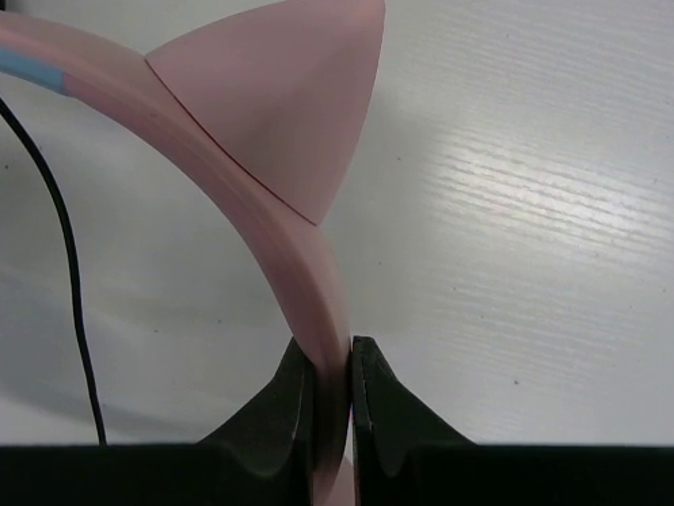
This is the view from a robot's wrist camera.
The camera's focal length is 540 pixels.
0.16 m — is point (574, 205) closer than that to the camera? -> no
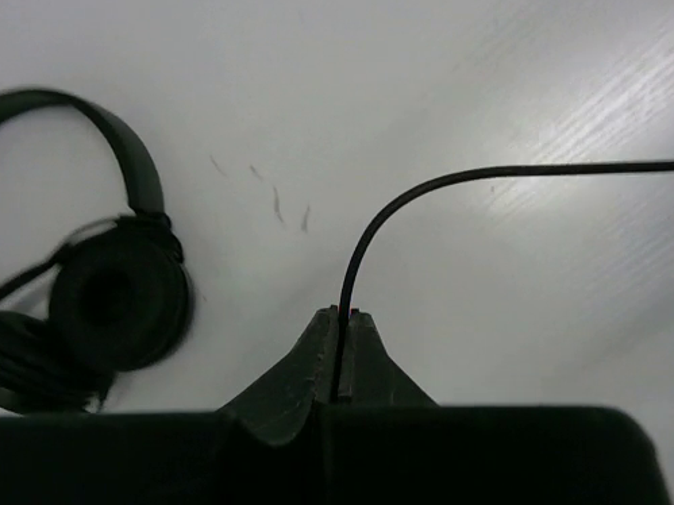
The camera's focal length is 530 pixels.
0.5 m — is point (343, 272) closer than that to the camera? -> yes
